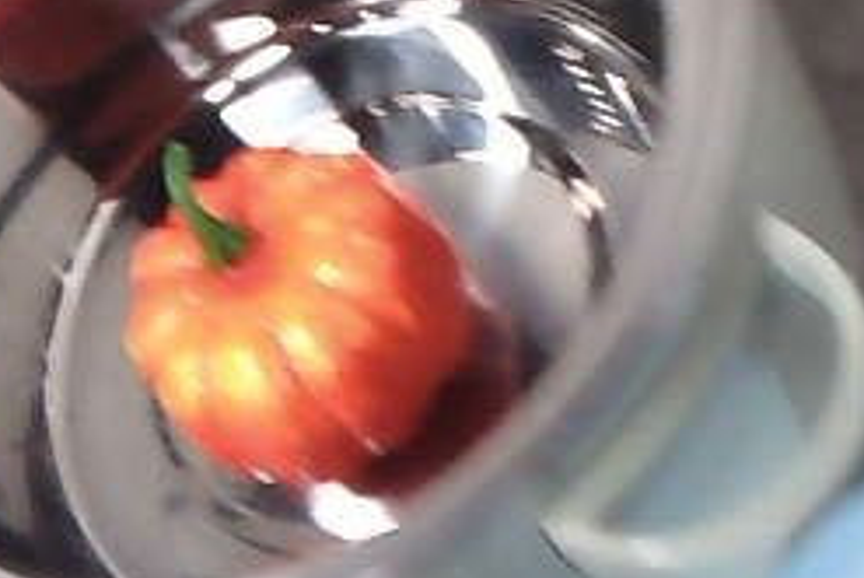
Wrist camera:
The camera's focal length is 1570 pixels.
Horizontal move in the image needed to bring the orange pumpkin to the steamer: right.
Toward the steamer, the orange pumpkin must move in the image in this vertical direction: down.
